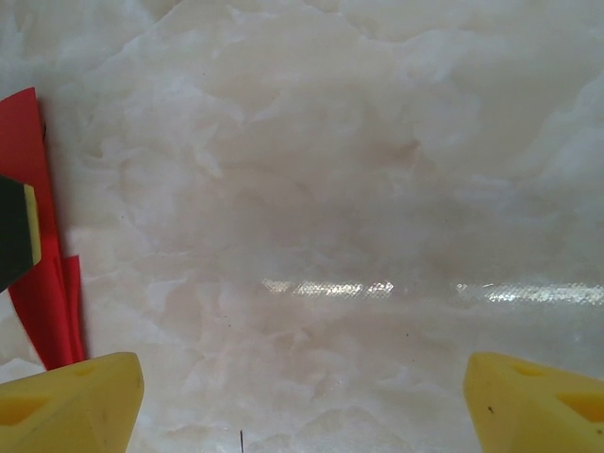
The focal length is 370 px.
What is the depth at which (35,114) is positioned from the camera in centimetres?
19.7

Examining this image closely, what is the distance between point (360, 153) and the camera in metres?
0.15

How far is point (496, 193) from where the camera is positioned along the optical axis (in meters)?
0.14

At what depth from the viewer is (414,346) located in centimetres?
14.0

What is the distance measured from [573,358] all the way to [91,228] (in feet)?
0.70

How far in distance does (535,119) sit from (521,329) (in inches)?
3.05

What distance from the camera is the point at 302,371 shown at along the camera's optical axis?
151mm

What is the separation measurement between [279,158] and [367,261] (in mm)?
58

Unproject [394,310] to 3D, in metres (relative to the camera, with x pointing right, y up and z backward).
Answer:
(0.035, -0.031, -0.144)

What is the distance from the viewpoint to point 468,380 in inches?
3.65

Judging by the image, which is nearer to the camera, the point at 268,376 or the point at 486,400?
the point at 486,400

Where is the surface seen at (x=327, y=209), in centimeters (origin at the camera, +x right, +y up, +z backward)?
(1.1, 0.9, -15.4)

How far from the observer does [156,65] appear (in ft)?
0.60

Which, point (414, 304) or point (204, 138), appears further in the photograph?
point (204, 138)

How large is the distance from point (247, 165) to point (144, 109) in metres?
0.07

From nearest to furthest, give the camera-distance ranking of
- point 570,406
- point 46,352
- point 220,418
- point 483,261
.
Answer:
point 570,406 < point 483,261 < point 220,418 < point 46,352

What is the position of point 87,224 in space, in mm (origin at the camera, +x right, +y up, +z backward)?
(-109, 3, -186)

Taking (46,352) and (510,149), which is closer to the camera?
(510,149)

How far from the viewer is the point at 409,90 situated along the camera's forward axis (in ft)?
0.49

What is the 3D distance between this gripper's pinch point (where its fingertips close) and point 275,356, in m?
0.07

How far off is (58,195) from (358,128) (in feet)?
0.52

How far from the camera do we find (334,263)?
15.1 centimetres

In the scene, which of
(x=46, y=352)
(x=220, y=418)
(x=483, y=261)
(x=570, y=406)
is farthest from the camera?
(x=46, y=352)

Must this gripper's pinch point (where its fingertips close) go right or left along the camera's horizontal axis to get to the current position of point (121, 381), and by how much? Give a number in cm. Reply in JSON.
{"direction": "left", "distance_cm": 4.2}

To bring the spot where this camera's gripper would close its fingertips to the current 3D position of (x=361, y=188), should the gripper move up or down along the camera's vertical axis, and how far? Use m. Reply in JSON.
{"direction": "up", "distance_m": 0.053}

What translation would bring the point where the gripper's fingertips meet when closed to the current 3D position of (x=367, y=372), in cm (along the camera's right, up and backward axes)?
(2.5, -2.0, -5.1)

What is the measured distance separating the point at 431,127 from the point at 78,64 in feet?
0.61
